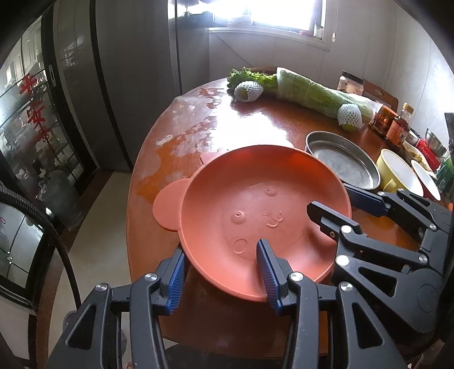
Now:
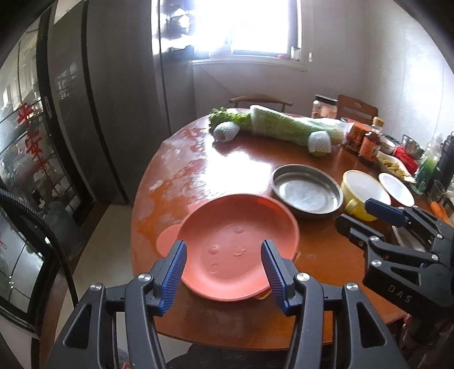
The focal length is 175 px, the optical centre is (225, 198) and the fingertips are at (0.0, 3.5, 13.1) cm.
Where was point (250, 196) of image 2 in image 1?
[284, 149]
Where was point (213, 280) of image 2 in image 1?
[238, 263]
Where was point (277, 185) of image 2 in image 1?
[310, 151]
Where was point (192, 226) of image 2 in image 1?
[207, 183]
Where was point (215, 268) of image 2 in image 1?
[241, 246]
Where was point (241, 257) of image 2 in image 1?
[278, 229]
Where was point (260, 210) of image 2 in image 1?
[298, 168]
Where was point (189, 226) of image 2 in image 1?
[202, 182]
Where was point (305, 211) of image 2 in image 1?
[348, 182]
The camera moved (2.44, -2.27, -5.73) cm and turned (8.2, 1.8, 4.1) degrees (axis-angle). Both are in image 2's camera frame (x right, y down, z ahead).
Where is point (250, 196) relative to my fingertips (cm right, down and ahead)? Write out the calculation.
In image 1: (284, 149)
Lens distortion: too large to triangulate
Depth ≈ 24.5 cm
Right of the camera = (x - centre x) * depth / focal length = (250 - 225) * 24.5 / 175 = 3.5 cm
Down from the camera = (y - centre y) * depth / focal length = (196 - 198) * 24.5 / 175 = -0.3 cm
From the fingertips = (right, down, depth) - fingertips = (3.5, -0.3, 24.5) - (0.0, 3.5, 13.1) = (3.5, -3.8, 11.4) cm
Between the fingers? no
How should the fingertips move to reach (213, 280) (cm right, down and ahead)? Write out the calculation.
In image 1: (238, 263)
Lens distortion: too large to triangulate
Depth ≈ 17.5 cm
Right of the camera ≈ -1.3 cm
Down from the camera ≈ 9.0 cm
From the fingertips = (right, down, depth) - fingertips = (-1.3, 9.0, 17.5) - (0.0, 3.5, 13.1) = (-1.3, 5.5, 4.4) cm
Between the fingers? no
